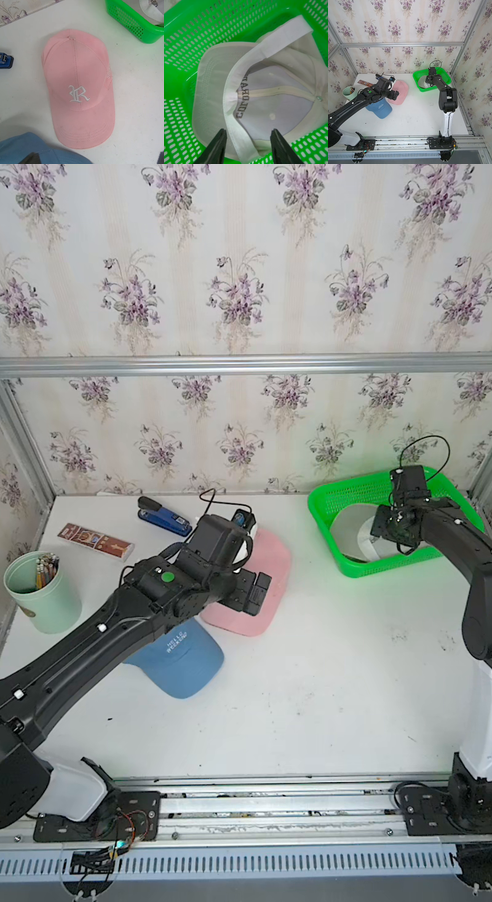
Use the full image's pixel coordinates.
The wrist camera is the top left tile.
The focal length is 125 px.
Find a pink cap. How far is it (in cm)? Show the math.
Location: (77, 84)
Edges: (69, 29), (91, 147)
Size in pixels = √((91 − 69)² + (147 − 29)²) = 120 px
Actual size ≈ 25.4 cm
Distance = focal length × actual size / size in pixels = 125 × 25.4 / 120 = 26.5 cm
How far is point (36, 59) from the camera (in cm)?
37.4
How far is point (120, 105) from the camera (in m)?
0.333
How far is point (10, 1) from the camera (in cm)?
39.6
